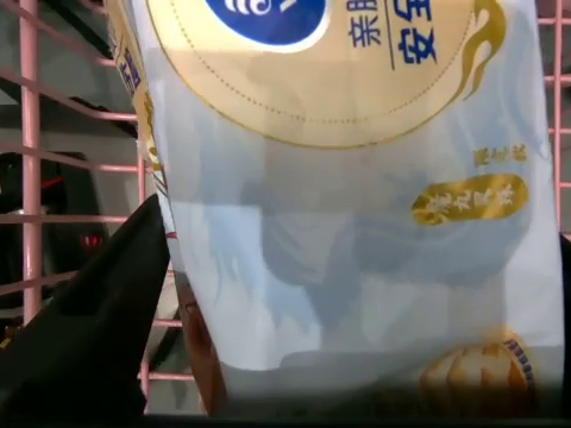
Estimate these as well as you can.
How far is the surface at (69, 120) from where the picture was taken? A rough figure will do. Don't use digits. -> fifty-nine centimetres
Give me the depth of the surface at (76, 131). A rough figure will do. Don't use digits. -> fifty-eight centimetres
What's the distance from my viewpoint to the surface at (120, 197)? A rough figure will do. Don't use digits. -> fifty-eight centimetres
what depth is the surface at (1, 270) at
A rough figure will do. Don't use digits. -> sixty-three centimetres
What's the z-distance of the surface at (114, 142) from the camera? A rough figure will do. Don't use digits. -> fifty-eight centimetres
